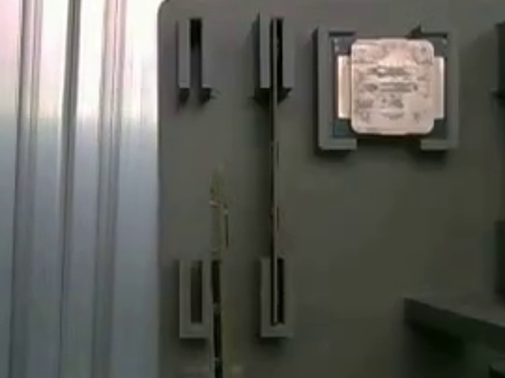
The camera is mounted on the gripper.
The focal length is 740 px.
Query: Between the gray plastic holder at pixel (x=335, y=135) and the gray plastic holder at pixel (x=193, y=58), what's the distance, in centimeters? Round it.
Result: 7
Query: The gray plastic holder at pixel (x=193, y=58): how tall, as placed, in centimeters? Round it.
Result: 2
